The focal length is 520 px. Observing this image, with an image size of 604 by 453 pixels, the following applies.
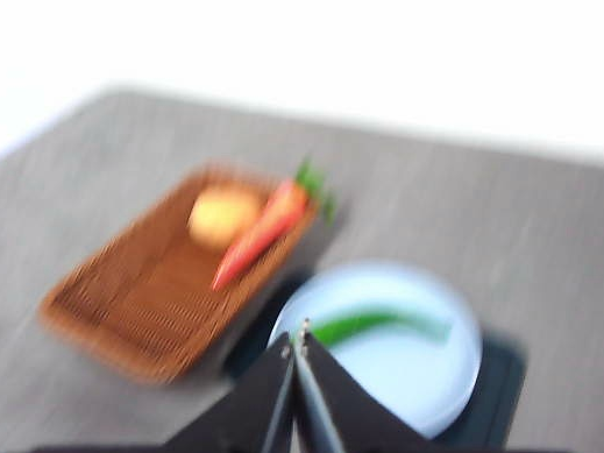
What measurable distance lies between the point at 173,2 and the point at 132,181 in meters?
0.30

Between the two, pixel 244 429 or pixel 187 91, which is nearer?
pixel 244 429

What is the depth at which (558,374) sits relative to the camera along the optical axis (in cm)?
47.9

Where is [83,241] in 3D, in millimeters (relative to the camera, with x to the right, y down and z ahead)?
(-292, 20, 698)

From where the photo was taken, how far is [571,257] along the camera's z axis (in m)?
0.58

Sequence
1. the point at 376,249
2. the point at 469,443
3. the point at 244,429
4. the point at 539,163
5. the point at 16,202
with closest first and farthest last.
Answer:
1. the point at 244,429
2. the point at 469,443
3. the point at 376,249
4. the point at 539,163
5. the point at 16,202

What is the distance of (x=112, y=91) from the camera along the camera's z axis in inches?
40.43

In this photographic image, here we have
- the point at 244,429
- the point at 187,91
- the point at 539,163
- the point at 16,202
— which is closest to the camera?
the point at 244,429

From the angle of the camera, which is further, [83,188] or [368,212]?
[83,188]

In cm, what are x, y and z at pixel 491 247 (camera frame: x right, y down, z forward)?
(21.9, 2.4, 61.0)

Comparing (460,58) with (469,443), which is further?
(460,58)

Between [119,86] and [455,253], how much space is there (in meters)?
0.75

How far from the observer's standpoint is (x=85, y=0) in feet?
3.06

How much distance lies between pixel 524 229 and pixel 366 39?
344mm

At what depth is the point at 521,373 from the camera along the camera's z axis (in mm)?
479

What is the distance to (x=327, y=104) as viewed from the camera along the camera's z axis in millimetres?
850

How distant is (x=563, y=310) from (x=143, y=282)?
459 mm

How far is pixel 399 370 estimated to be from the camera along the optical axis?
0.49 meters

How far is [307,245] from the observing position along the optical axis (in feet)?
2.12

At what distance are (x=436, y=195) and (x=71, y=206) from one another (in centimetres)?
51.6

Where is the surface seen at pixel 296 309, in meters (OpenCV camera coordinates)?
(-0.006, 0.085, 0.536)

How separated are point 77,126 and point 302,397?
94.6 centimetres

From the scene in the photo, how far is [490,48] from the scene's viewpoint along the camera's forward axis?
0.69 meters
